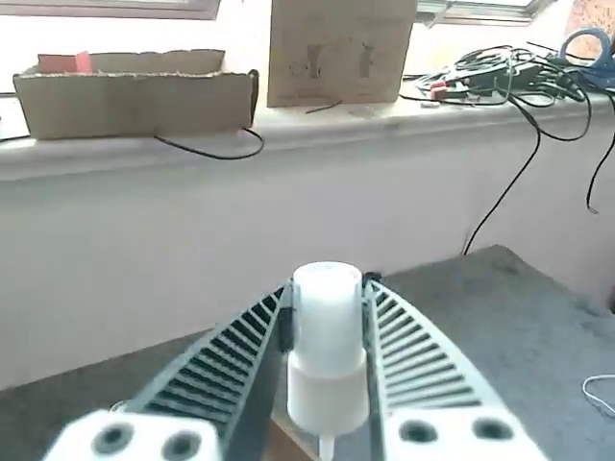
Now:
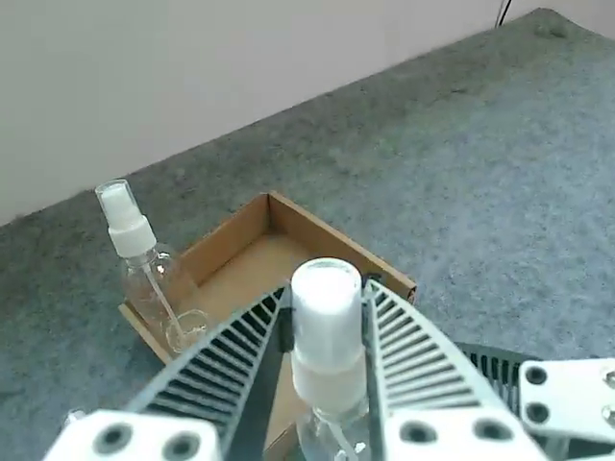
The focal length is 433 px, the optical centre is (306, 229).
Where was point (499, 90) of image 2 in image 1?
[462, 315]
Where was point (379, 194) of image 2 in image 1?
hidden
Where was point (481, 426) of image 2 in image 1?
on the gripper
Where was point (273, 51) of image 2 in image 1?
[275, 260]
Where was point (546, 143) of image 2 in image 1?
[502, 373]
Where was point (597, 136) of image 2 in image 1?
[545, 373]
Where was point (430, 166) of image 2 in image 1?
hidden
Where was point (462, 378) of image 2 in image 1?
on the gripper
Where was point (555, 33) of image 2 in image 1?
[509, 268]
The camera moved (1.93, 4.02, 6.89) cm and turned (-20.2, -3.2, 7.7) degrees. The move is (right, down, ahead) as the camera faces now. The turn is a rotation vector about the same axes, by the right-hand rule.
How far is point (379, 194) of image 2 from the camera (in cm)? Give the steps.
Match in image 1: hidden, so can't triangulate
Estimated depth: about 42.3 cm
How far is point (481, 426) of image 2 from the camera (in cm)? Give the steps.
Match in image 1: it moves with the camera, so can't triangulate
Estimated depth: about 7.6 cm
